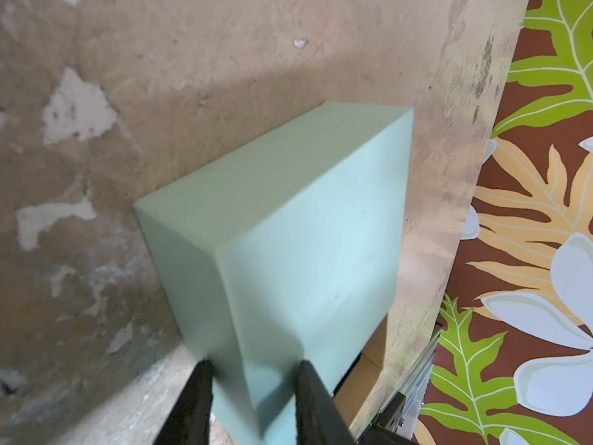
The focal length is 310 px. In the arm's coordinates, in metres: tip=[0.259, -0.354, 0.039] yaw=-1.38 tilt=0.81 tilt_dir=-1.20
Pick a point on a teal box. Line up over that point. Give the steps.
Teal box: at (273, 233)
Where the gripper would land: (256, 380)
Offset right in the image ≈ -0.006 m, ignoring height (the point only appears right of the landing spot because of the viewpoint)
Offset up in the image ≈ 0.051 m
Image right, in the arm's axes = (cos(yaw), sin(yaw)) = (cos(-1.38), sin(-1.38)) = (0.190, -0.982)
Image up, in the arm's axes = (-sin(yaw), cos(yaw)) = (0.982, 0.190)
Move = offset right × image right + offset up × image up = -0.006 × (0.190, -0.982) + 0.051 × (0.982, 0.190) = (0.049, 0.016) m
New position = tip + move = (0.259, -0.354) + (0.049, 0.016) = (0.308, -0.338) m
Length of the move = √(0.049² + 0.016²) = 0.052 m
Lined up already (within 0.02 m)? 0.052 ≥ 0.02, so no
